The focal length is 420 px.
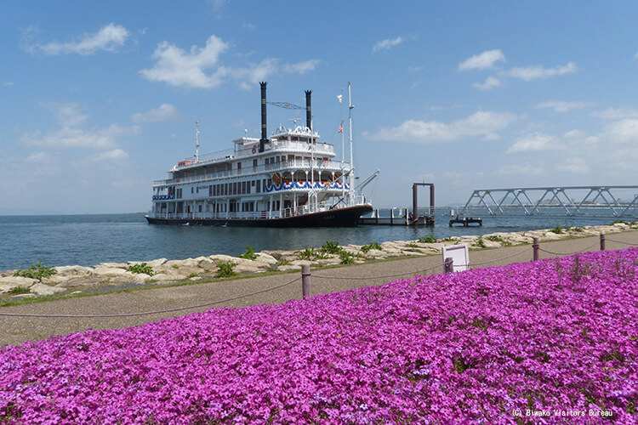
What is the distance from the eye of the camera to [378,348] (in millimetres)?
4340

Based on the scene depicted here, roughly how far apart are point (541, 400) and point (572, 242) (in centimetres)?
2007

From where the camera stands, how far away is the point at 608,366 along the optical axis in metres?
3.60

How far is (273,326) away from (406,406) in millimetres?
2404

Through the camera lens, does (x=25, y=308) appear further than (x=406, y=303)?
Yes

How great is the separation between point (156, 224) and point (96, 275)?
5678 centimetres

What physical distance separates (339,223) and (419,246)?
85.6ft

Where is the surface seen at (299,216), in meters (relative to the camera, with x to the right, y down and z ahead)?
(-2.10, 0.40, 44.06)

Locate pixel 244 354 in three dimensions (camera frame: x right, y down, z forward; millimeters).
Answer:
(-787, 1497, 4434)

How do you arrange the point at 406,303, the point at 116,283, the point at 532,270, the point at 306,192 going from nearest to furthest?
the point at 406,303, the point at 532,270, the point at 116,283, the point at 306,192

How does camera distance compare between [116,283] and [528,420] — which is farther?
[116,283]

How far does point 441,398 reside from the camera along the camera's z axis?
3217 millimetres

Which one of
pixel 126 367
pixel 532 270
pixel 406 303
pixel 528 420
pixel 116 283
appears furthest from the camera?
pixel 116 283

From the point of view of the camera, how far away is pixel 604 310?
5047 mm

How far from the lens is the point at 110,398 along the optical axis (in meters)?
3.61

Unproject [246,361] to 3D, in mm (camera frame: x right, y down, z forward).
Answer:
(-725, 1489, 4184)

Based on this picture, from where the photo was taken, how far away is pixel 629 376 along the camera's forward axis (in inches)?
130

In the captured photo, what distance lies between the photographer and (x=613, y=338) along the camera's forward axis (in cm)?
407

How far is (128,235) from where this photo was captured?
4578cm

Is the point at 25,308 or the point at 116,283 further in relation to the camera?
the point at 116,283

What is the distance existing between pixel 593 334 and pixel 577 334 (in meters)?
0.14

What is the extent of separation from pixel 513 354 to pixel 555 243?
18683mm

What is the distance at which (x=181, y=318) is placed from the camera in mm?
6066
